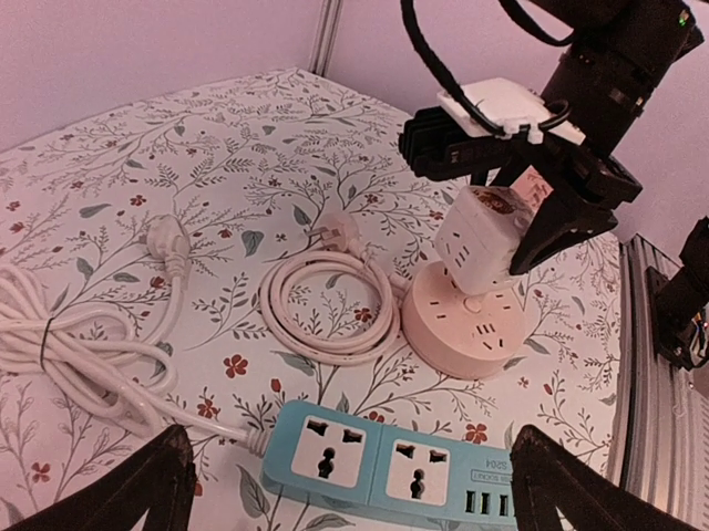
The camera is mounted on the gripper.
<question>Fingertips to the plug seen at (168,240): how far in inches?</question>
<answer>roughly 8.8 in</answer>
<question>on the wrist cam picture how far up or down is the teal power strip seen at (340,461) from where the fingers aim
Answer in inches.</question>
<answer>down 3.1 in</answer>
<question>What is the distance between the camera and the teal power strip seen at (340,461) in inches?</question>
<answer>roughly 6.8 in</answer>
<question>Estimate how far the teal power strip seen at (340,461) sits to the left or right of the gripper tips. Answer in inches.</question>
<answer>left 0.2 in</answer>
